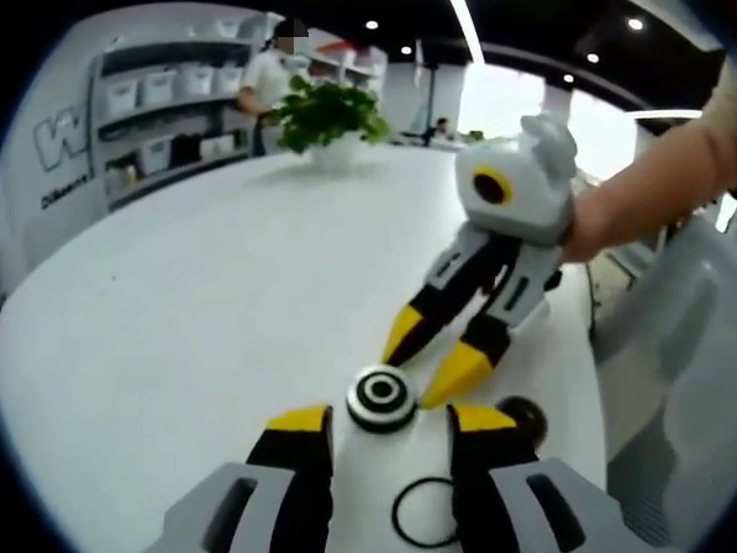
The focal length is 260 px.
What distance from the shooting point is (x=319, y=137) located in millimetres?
636

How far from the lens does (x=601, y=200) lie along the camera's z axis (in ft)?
0.503

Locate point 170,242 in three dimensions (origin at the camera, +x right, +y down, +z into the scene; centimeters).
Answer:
(-33.4, -5.9, 34.9)

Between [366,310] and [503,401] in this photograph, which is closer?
[503,401]

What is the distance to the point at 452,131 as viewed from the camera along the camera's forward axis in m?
3.938

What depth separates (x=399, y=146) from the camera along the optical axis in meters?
1.537

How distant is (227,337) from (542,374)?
0.266m

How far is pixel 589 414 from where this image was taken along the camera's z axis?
0.431 feet

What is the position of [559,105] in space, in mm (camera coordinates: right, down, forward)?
(3342, -3130, 3004)

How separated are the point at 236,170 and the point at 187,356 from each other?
2.891 ft

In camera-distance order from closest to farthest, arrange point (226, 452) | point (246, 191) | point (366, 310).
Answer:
point (226, 452)
point (366, 310)
point (246, 191)

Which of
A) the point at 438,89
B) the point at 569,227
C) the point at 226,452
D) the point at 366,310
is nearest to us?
the point at 226,452

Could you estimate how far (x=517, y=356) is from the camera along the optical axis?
0.190 meters

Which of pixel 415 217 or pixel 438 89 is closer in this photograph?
pixel 415 217

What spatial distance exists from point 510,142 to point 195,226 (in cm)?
48.6

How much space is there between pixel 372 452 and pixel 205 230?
421 millimetres

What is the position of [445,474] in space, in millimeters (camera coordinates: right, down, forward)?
(42, 114, 115)

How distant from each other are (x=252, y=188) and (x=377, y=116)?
397 millimetres

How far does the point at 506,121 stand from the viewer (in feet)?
11.925

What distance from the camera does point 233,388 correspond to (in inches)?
6.23

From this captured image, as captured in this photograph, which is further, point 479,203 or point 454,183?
point 454,183

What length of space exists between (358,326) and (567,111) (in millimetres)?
5408

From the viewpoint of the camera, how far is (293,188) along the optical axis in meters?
0.582
